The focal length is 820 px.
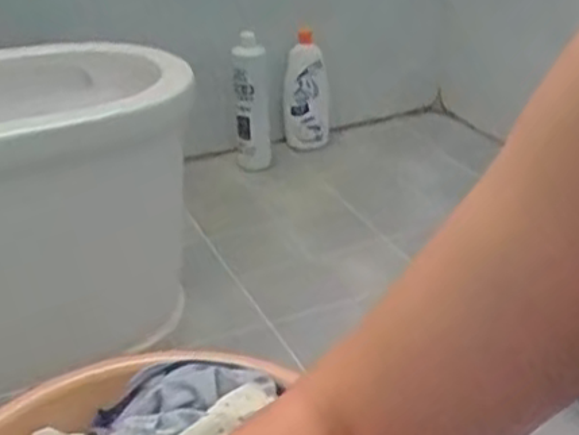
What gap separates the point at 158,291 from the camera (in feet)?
4.91

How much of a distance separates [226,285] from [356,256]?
1.083ft

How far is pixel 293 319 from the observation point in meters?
1.44

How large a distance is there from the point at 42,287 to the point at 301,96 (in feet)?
2.83

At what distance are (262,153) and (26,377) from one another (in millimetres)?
774

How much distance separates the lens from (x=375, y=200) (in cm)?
180.3

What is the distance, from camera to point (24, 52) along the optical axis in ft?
4.39

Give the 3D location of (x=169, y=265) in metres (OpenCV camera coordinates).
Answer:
(-0.215, 0.086, 1.483)

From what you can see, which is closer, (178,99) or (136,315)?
(178,99)

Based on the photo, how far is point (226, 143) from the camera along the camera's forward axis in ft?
6.08

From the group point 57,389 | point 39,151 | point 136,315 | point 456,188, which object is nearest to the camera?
point 57,389

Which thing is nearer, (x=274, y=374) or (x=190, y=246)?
(x=274, y=374)

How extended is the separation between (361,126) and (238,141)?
345 millimetres

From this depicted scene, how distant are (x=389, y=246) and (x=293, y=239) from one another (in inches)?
8.24

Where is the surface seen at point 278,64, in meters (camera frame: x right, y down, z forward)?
(-0.025, -0.354, 1.900)

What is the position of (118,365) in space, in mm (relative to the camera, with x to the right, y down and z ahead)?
(-205, 177, 994)

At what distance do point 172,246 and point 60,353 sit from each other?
261 millimetres

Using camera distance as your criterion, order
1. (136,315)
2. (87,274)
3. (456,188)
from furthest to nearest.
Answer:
(456,188) > (136,315) > (87,274)

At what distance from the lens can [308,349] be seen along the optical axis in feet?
4.75

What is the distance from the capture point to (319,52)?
1887 millimetres

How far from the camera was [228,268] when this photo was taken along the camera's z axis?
1.50m

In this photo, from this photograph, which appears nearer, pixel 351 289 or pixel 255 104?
pixel 351 289

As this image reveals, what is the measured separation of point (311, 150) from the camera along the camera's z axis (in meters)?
1.97
